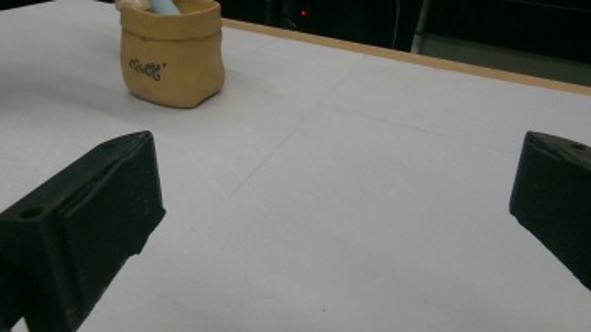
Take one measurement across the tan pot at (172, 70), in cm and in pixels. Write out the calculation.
Real size ≈ 7.8 cm
Edge pixels: (121, 51), (220, 51)
Apparent size = 220 − 121 = 99 px
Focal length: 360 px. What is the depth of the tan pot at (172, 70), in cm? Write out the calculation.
Distance = focal length × real size ÷ apparent size = 360 × 7.8 ÷ 99 = 28.4 cm
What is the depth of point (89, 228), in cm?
6.0
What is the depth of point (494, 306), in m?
0.157
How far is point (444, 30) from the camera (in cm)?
160.6
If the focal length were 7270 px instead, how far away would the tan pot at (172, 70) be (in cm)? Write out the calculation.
Distance = focal length × real size ÷ apparent size = 7270 × 7.8 ÷ 99 = 572.8 cm
